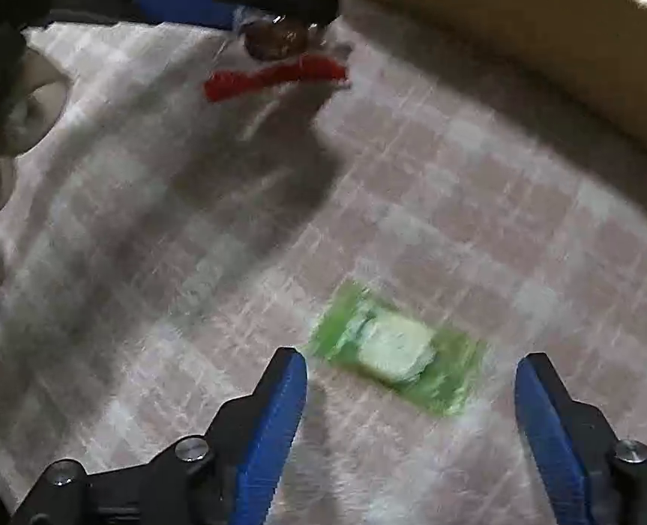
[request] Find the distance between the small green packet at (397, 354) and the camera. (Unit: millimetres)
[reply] About 135 millimetres from the camera.
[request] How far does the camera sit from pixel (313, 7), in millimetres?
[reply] 147 millimetres from the camera.
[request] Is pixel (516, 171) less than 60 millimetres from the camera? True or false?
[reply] false
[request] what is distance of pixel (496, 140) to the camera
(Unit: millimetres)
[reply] Around 143 millimetres.
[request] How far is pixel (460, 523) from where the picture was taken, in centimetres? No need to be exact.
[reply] Close to 11 centimetres.
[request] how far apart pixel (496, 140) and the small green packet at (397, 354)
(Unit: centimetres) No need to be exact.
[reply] Somewhere around 8 centimetres.
